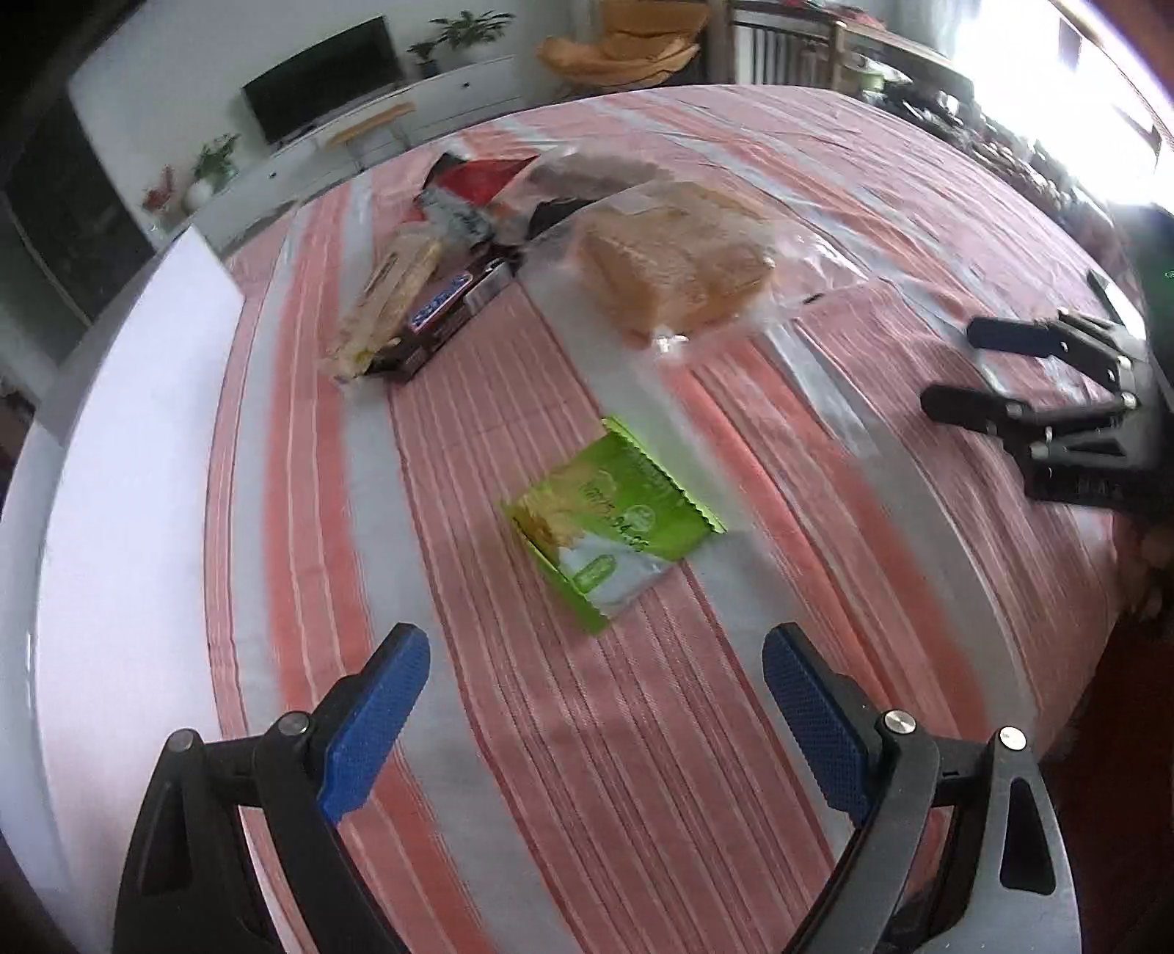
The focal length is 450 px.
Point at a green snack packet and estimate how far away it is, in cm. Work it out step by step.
Position in the image: (613, 518)
Edges: (545, 572), (667, 472)
Apparent span = √((667 - 545)² + (572 - 472)²) = 158 px
Physical span ≈ 5.4 cm
Depth = focal length × physical span / apparent span = 450 × 5.4 / 158 = 15.4 cm
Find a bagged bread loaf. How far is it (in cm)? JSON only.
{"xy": [671, 268], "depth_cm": 15.2}
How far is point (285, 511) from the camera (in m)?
0.189
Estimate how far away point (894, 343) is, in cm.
18.3
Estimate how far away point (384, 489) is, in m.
0.184
